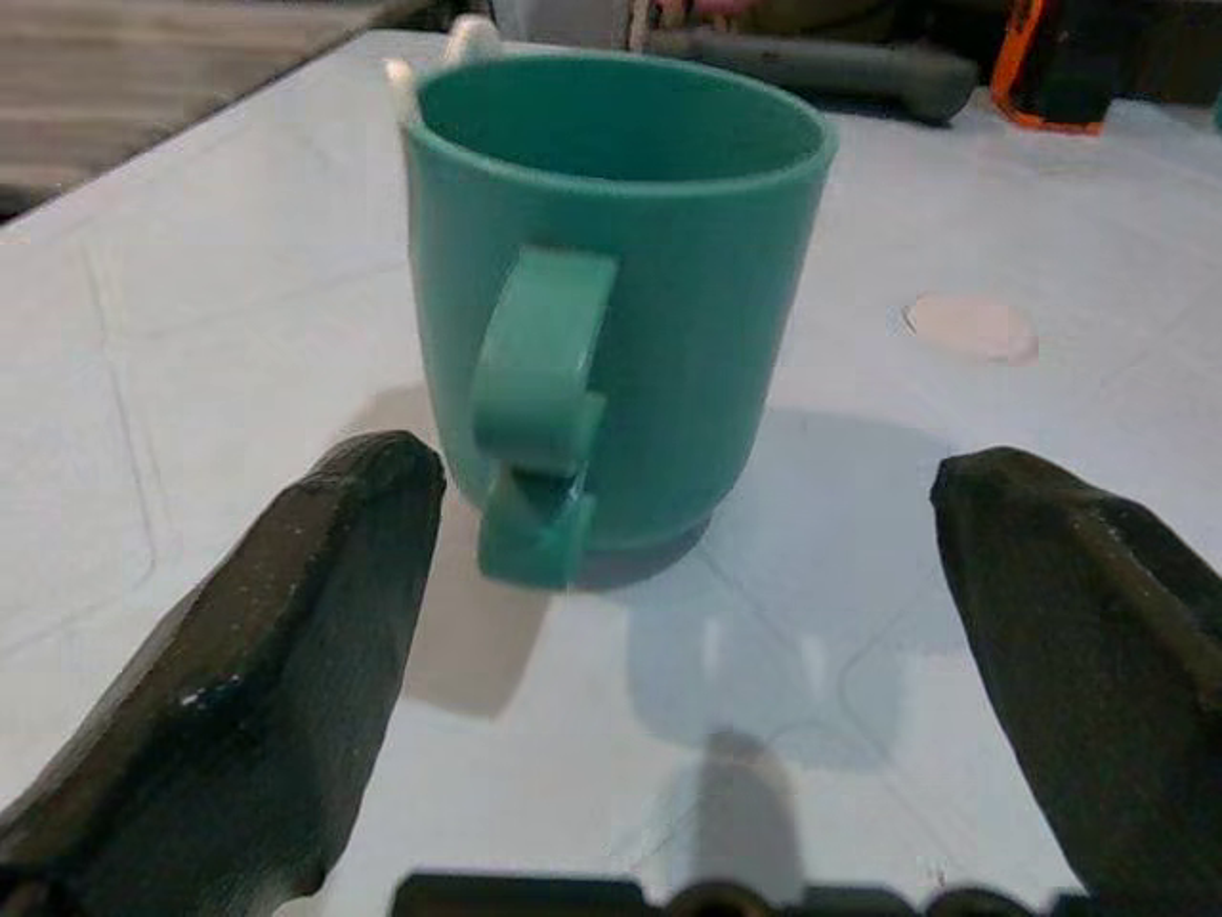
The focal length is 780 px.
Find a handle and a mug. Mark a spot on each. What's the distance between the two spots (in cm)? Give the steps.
Handle: pixel (537, 411), depth ~ 10.4 cm
Mug: pixel (613, 209), depth ~ 11.3 cm
Difference across the image ~ 3.1 cm
Depth difference = 11.3 - 10.4 = 0.9 cm
Total distance = sqrt(difference across the image**2 + depth difference**2) = sqrt(3.1**2 + 0.9**2) = 3.2 cm
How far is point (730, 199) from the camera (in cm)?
11.7
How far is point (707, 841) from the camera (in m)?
0.14
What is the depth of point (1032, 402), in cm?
25.6
